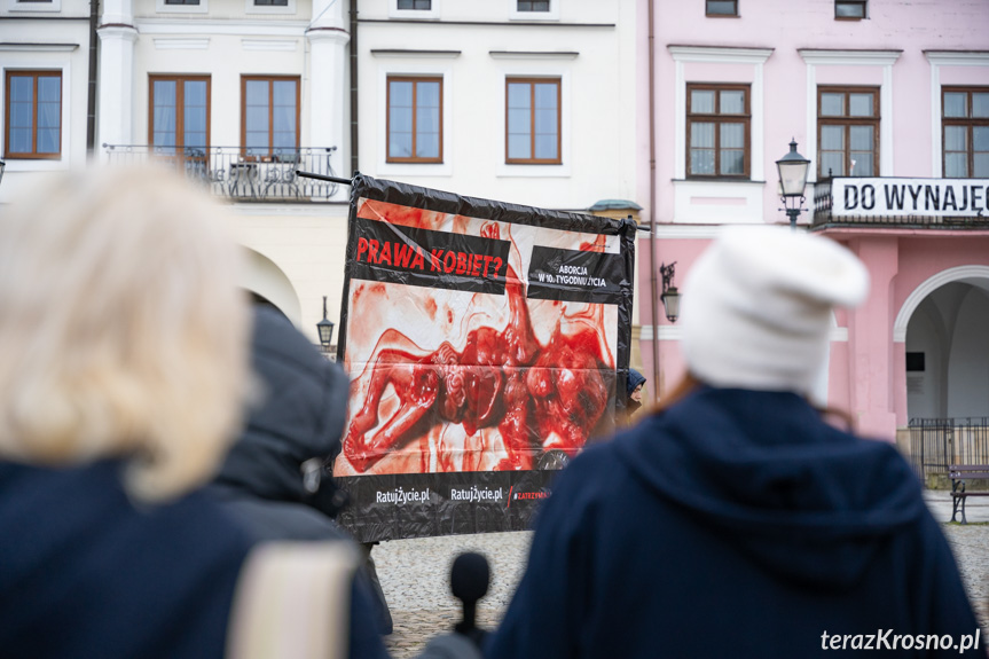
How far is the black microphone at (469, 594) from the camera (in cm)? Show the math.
Edge pixels: (477, 551), (477, 646)
Real span parallel to the image plane ≈ 19.3 cm
Span in the image = 646 - 551 = 95 px
Focal length ≈ 1090 px
Depth = focal length * real span / span in the image = 1090 * 19.3 / 95 = 221.4 cm
